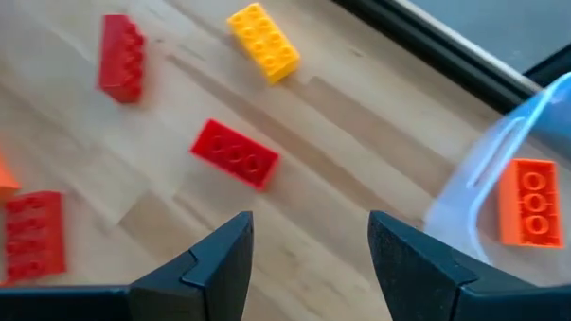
[request] Does the small orange block at [528, 190] need moving right or left to be centred horizontally in the frame?
[reply] left
[request] Alignment check: must the small red block at [34, 209] move left or right in the picture to be in line with the fixed gripper?
[reply] right
